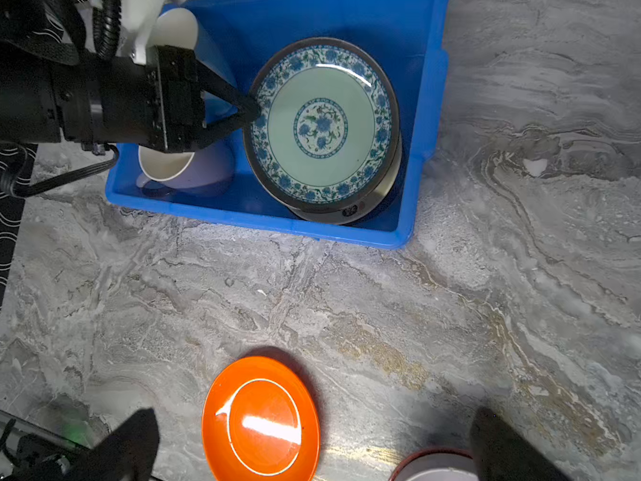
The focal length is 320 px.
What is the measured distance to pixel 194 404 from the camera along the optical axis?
407 mm

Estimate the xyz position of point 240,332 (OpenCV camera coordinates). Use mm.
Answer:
(-103, 110, 404)

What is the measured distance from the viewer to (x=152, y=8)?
23.0 cm

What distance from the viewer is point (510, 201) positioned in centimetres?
33.3

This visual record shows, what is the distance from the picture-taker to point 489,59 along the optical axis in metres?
0.363

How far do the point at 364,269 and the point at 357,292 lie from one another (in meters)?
0.026

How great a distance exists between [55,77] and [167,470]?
0.428 m

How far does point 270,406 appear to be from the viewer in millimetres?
372

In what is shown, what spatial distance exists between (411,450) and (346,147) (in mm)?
292

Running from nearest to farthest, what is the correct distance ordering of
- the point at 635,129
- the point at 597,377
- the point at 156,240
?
the point at 597,377 < the point at 635,129 < the point at 156,240

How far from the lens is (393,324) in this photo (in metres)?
0.349

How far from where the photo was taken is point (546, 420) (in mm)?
294

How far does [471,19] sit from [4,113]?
0.443 metres

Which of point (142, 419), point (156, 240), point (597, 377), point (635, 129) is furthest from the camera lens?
point (156, 240)

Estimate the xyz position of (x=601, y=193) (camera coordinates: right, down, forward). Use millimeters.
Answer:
(266, -41, 310)

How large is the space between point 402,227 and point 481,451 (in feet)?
0.622

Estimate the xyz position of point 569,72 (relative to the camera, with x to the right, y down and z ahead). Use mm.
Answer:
(255, -161, 335)

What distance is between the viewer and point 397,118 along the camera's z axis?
0.948ft

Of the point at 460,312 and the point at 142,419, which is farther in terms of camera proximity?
the point at 460,312

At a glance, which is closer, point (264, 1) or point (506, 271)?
point (506, 271)

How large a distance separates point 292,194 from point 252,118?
7.8 cm

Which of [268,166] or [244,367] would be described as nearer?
[268,166]

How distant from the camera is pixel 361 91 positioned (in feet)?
0.990
